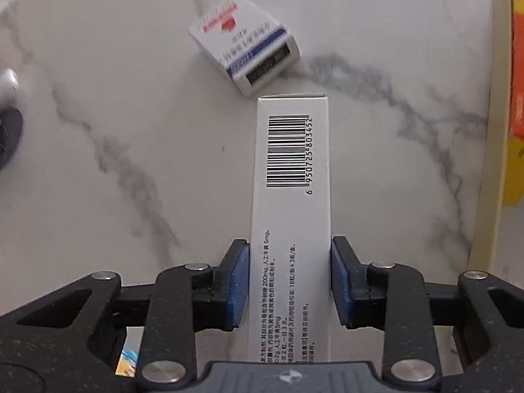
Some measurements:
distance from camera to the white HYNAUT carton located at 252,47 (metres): 0.33
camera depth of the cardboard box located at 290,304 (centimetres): 12
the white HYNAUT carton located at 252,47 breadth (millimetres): 60
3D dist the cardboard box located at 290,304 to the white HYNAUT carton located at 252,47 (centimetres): 25
